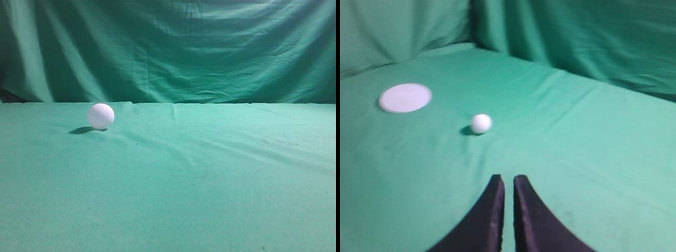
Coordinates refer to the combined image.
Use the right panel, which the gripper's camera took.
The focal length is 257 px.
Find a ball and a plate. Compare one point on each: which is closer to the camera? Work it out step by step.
Ball: at (480, 123), depth: about 53.6 cm
Plate: at (405, 98), depth: about 67.4 cm
Depths: 53.6 < 67.4
Closer to the camera: ball
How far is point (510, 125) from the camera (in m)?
0.581
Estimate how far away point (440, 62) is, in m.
0.902
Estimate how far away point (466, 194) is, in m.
0.425
